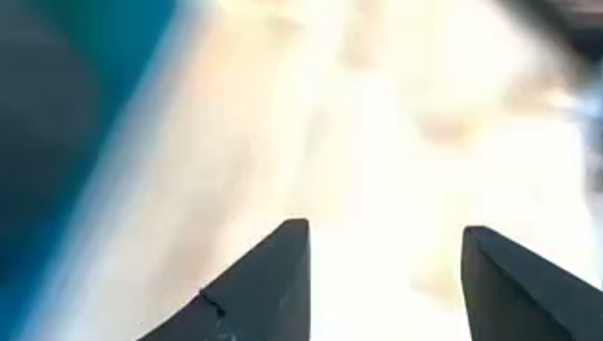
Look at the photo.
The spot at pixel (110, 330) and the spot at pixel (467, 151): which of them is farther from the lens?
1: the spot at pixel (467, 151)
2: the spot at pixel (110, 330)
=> 1
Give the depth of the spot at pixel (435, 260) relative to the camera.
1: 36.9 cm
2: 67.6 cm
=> 1
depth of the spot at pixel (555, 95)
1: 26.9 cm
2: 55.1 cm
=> 2
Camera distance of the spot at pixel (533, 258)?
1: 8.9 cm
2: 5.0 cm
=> 1
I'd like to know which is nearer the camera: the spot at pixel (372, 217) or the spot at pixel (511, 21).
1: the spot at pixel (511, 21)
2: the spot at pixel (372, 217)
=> 2
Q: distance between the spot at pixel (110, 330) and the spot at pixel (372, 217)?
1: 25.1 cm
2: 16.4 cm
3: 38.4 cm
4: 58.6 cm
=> 2
